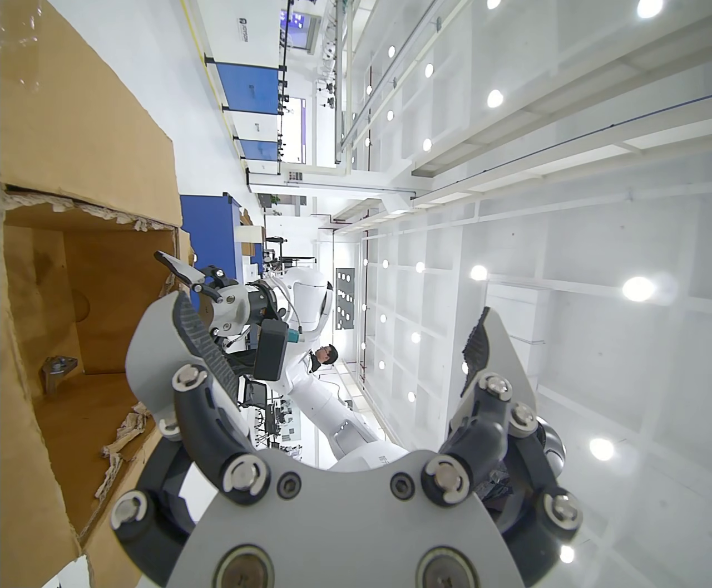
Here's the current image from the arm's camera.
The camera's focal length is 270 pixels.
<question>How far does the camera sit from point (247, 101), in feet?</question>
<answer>13.1 ft.</answer>
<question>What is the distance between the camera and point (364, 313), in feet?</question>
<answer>30.9 ft.</answer>
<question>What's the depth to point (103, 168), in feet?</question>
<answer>0.7 ft.</answer>
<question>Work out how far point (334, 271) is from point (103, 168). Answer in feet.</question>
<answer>28.5 ft.</answer>
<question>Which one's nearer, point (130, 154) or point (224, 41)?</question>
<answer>Point (130, 154).</answer>
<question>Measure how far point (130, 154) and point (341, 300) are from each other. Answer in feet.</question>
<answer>29.1 ft.</answer>
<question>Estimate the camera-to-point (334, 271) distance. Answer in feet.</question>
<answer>29.1 ft.</answer>
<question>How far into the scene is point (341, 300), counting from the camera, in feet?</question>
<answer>29.9 ft.</answer>
